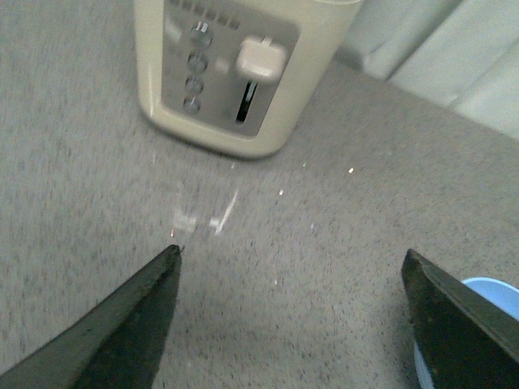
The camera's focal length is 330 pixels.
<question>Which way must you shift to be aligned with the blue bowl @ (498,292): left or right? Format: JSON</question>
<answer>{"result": "right"}</answer>
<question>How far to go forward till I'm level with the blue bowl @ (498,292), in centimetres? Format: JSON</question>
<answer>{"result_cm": 12}</answer>
